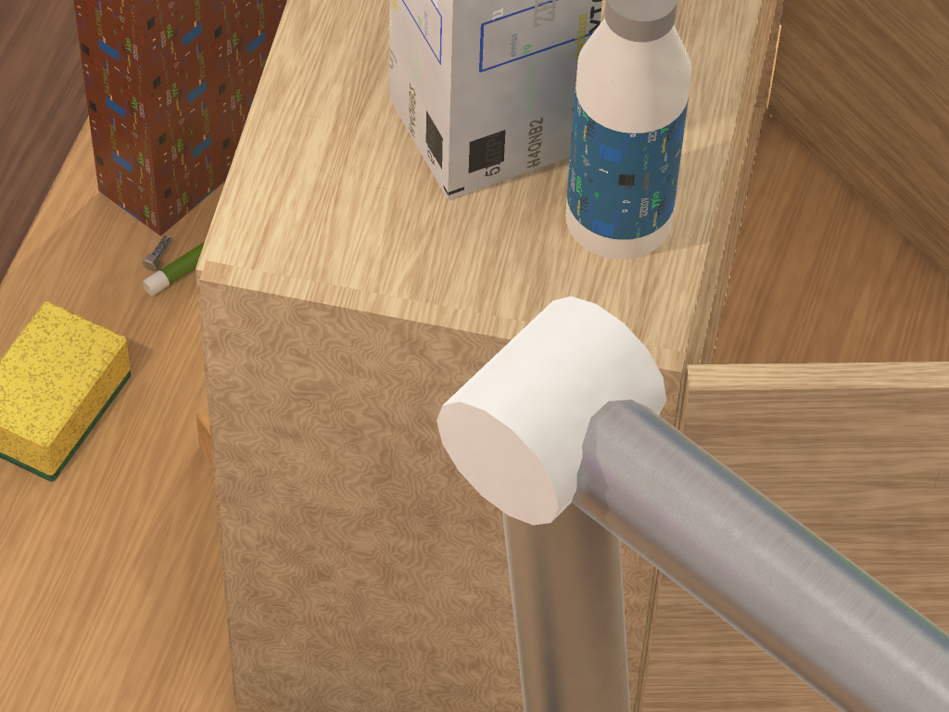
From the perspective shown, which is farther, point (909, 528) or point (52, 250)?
point (52, 250)

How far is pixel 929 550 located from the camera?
1425mm

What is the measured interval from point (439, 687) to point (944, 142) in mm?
471

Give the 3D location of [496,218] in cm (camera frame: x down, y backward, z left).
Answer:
(-6.3, -135.7, -1.0)

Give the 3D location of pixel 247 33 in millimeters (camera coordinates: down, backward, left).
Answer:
(-197, -1809, 139)

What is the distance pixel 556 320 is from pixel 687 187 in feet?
0.806

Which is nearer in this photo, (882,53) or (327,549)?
(327,549)

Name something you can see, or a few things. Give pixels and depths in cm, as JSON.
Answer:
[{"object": "bolt", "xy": [155, 257], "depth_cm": 184.6}]

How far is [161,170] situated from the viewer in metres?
1.819

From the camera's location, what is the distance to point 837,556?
1108mm

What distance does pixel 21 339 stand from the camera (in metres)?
1.770

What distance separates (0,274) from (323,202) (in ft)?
5.088

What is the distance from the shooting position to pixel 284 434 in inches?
56.00

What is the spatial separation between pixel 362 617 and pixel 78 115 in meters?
1.515

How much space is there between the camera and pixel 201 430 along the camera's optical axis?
1754 millimetres

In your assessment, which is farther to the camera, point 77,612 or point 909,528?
point 77,612

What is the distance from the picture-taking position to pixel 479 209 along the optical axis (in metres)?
1.360

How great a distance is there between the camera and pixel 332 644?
1582mm
